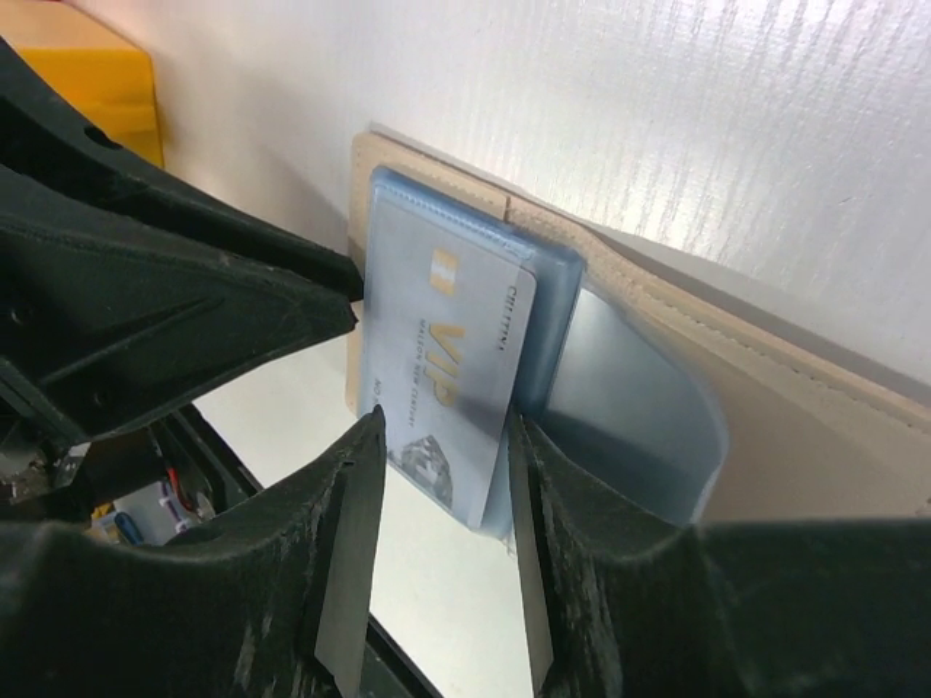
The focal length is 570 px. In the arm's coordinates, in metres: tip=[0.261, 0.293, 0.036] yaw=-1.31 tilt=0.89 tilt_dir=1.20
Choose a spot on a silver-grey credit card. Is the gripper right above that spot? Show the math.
Silver-grey credit card: at (447, 304)
Going straight down, the gripper lands at: (474, 413)
Error right in the image ≈ -0.010 m
Error up in the image ≈ 0.030 m
Image right, in the arm's axes = (cos(yaw), sin(yaw)) = (cos(-1.31), sin(-1.31)) = (0.258, -0.966)
Image up, in the arm's axes = (-sin(yaw), cos(yaw)) = (0.966, 0.258)
Move = error right × image right + error up × image up = -0.010 × (0.258, -0.966) + 0.030 × (0.966, 0.258) = (0.026, 0.017) m
Goal = tip + move = (0.261, 0.293) + (0.026, 0.017) = (0.287, 0.310) m
Distance to move = √(0.026² + 0.017²) = 0.031 m
Lined up (within 0.02 m)? 0.031 ≥ 0.02, so no
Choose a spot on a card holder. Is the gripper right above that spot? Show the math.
Card holder: at (825, 442)
Going straight down, the gripper lands at: (474, 413)
Error right in the image ≈ 0.080 m
Error up in the image ≈ 0.019 m (measured in the arm's xy plane; from this camera angle, the point appears below the landing spot)
Image right, in the arm's axes = (cos(yaw), sin(yaw)) = (cos(-1.31), sin(-1.31)) = (0.258, -0.966)
Image up, in the arm's axes = (-sin(yaw), cos(yaw)) = (0.966, 0.258)
Move = error right × image right + error up × image up = 0.080 × (0.258, -0.966) + 0.019 × (0.966, 0.258) = (0.039, -0.072) m
Goal = tip + move = (0.261, 0.293) + (0.039, -0.072) = (0.300, 0.221) m
Distance to move = √(0.039² + (-0.072)²) = 0.082 m
Lined up (within 0.02 m)? 0.082 ≥ 0.02, so no
